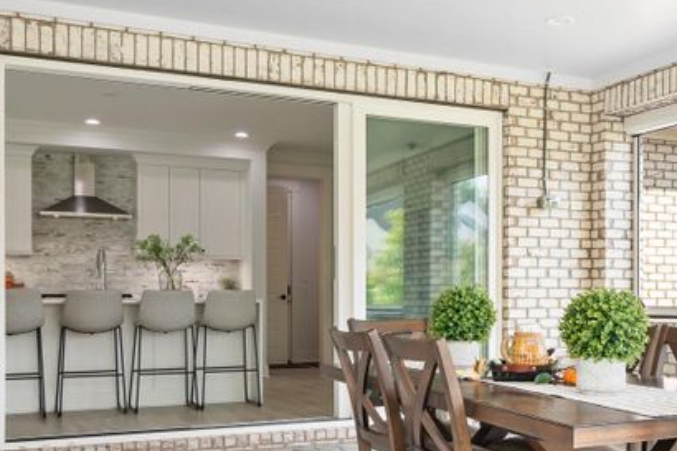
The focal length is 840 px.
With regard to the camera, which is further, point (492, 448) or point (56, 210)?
point (56, 210)

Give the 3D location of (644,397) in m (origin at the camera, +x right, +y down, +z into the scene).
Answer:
(0.95, 0.53, 2.48)

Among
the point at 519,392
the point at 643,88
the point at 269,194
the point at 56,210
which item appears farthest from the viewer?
the point at 269,194

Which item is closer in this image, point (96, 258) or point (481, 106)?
point (481, 106)

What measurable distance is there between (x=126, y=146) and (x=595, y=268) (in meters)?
5.30

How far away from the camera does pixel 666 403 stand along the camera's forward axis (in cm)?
231

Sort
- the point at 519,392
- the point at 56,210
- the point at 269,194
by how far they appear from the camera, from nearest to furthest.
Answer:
the point at 519,392 < the point at 56,210 < the point at 269,194

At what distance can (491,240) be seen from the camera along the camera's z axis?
611cm

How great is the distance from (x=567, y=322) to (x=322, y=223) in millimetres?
8374

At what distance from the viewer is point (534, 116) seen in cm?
620

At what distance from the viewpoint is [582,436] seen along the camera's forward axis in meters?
1.96

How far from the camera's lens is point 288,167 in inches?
422

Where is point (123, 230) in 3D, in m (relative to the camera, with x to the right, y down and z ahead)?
(-2.28, 0.08, 9.63)

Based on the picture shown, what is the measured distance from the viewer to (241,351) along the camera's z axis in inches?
291

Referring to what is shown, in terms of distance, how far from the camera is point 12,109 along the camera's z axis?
8362mm

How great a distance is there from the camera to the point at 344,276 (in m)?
5.79

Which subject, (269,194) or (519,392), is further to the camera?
(269,194)

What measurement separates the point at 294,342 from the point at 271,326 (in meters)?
0.41

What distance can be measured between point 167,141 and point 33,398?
341 centimetres

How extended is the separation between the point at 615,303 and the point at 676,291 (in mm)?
4080

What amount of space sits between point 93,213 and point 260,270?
1857 mm

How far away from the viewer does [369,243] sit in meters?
5.88

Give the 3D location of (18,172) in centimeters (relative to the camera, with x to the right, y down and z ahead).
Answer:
(-313, -50, 911)
